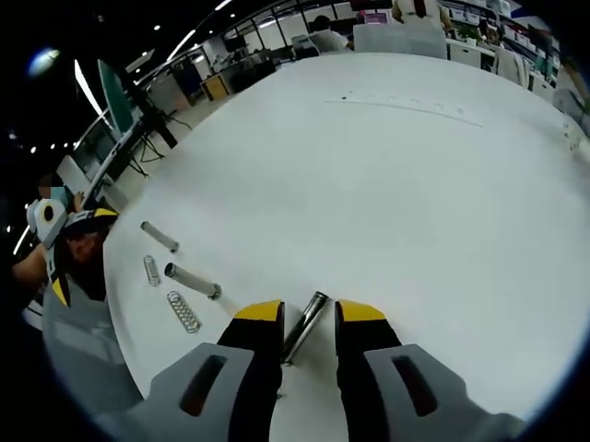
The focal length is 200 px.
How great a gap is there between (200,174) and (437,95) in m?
0.485

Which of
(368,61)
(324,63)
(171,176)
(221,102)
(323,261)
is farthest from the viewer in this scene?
(221,102)

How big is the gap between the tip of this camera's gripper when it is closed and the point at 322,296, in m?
0.012

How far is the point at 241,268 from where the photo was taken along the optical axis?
171 millimetres

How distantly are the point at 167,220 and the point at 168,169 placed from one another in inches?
8.92

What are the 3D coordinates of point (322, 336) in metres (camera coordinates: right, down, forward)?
(0.014, 0.083, 0.118)

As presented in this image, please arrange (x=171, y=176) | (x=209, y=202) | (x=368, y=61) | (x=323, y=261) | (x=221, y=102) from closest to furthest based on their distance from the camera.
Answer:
(x=323, y=261) → (x=209, y=202) → (x=171, y=176) → (x=368, y=61) → (x=221, y=102)

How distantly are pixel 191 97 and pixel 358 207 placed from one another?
246.49 inches

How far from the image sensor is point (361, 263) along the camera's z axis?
141 millimetres

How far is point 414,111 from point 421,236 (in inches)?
8.91

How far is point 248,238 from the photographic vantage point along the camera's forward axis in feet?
0.623

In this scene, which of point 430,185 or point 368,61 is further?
point 368,61

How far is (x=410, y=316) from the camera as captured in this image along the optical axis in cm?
10.6

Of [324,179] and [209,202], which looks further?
[209,202]

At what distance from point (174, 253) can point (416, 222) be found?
0.900 feet

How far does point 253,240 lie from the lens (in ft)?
0.611

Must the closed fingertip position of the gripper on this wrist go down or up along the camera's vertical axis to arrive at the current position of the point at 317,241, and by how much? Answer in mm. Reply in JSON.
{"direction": "up", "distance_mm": 41}

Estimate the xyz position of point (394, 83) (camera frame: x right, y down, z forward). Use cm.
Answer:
(20.7, -30.5, 33.0)

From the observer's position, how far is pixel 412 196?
160 millimetres

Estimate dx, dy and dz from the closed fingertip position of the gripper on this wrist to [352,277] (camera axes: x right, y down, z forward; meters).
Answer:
(0.033, -0.017, 0.012)

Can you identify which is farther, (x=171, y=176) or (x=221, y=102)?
(x=221, y=102)

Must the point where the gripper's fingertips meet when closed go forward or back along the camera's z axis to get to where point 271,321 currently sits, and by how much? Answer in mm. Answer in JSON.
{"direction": "back", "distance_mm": 42}

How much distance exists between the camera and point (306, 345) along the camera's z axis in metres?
0.116

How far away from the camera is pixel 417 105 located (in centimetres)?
25.1

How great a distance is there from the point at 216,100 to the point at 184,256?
5029 mm

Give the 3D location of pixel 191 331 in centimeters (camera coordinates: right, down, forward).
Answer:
(-10.8, 11.0, 14.3)

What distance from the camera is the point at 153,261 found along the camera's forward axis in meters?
0.220
